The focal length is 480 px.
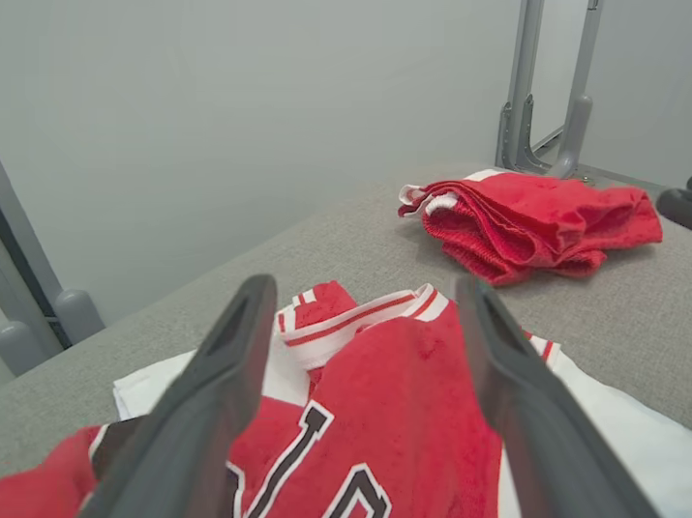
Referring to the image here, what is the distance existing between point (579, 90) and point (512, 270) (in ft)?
3.062

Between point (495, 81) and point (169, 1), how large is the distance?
745mm

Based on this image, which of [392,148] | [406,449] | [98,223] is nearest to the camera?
[406,449]

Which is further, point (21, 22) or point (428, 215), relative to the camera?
point (21, 22)

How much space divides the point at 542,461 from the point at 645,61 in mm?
1117

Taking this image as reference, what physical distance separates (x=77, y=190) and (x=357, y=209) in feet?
1.072

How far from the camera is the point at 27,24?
1.500ft

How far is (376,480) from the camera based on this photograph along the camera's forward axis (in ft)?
0.582

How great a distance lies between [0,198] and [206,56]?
0.277 m

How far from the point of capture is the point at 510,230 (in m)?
0.319

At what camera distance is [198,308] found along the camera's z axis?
352 mm

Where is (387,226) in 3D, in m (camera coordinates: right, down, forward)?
(0.037, -0.029, 0.422)

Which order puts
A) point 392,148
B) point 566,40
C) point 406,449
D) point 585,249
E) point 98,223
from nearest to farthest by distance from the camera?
point 406,449 → point 585,249 → point 98,223 → point 392,148 → point 566,40

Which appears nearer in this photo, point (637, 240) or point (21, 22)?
point (637, 240)

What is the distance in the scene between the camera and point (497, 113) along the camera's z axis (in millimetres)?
1101

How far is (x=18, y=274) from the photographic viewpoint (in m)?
0.541

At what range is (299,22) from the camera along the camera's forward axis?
0.656 meters

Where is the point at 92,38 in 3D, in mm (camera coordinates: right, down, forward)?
(-263, -230, 498)

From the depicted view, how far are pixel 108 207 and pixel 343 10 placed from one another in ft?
1.413

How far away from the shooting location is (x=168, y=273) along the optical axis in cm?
67.0

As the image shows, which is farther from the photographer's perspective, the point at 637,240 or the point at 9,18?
the point at 9,18

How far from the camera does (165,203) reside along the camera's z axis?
625 mm

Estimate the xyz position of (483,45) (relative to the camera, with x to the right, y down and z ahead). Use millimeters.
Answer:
(287, -448, 961)
